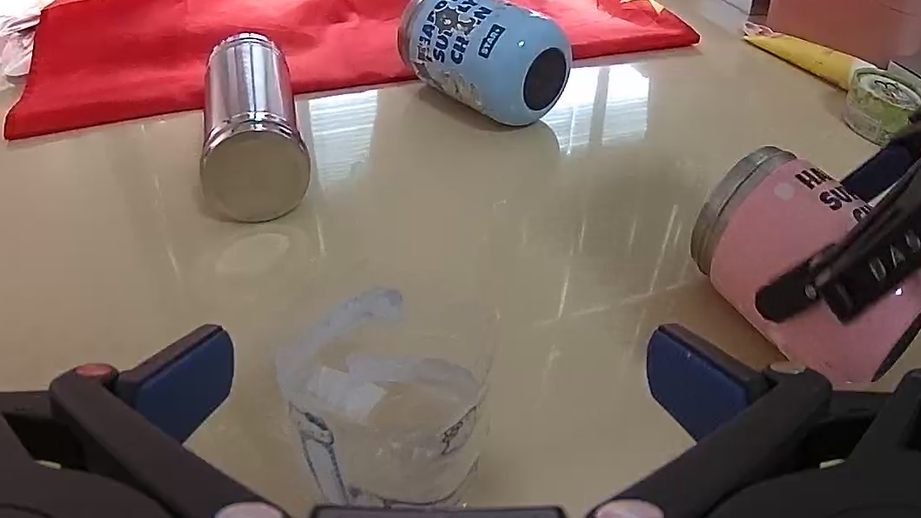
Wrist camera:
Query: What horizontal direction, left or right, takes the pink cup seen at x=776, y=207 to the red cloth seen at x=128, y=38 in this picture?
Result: left
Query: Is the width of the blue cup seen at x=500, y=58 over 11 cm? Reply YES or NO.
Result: NO.
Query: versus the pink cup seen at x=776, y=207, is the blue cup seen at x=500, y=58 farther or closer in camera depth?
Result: farther
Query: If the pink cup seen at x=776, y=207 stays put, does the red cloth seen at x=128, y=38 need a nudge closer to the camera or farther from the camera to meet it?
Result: closer
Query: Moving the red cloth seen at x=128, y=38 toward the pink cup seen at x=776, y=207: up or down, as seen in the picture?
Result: down
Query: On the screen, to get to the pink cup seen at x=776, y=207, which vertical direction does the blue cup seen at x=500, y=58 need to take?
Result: down
